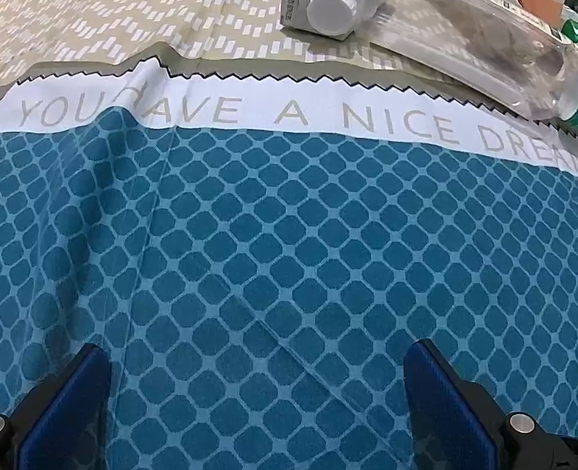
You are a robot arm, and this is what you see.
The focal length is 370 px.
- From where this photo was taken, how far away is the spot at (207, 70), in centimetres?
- 18.3 cm.
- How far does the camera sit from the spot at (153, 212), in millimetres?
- 135 mm.
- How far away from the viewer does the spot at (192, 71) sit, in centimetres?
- 18.1 cm.
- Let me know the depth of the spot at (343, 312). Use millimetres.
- 120 mm.
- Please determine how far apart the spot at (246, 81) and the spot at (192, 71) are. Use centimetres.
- 3.1 cm.
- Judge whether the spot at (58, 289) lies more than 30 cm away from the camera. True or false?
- False.
